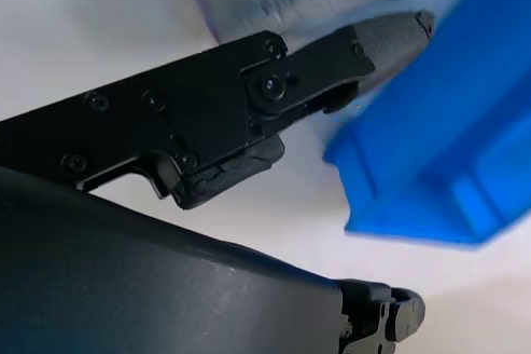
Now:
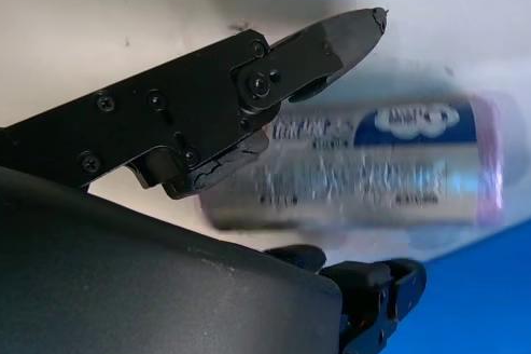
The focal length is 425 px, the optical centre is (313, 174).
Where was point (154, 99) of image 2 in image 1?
on the gripper
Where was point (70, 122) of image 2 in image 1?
on the gripper
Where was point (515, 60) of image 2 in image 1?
out of view
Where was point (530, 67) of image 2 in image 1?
out of view
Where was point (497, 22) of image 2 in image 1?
out of view
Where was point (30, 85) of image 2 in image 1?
out of view
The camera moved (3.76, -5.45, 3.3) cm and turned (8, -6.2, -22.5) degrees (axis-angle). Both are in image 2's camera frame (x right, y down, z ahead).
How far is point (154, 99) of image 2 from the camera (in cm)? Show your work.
In image 1: it moves with the camera, so can't triangulate
Depth by eye ≈ 7.8 cm
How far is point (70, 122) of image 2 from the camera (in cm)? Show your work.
In image 1: it moves with the camera, so can't triangulate
Depth by eye ≈ 6.9 cm
